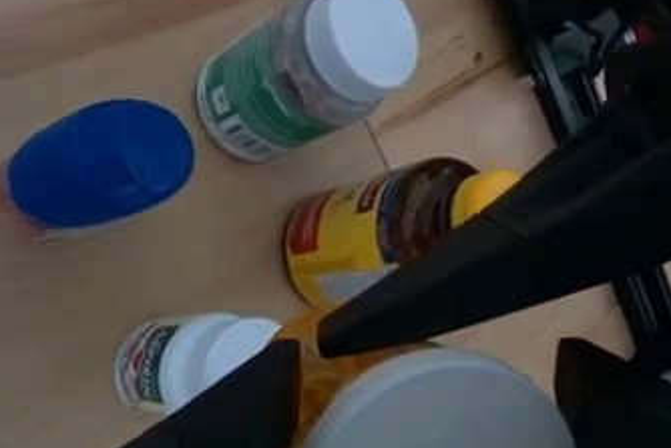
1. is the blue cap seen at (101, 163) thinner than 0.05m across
yes
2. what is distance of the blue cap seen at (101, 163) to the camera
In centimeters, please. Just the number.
21.6
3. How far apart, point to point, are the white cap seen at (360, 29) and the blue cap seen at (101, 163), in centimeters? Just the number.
11.8
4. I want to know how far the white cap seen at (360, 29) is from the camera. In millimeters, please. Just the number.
268
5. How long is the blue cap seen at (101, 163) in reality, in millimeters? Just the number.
63
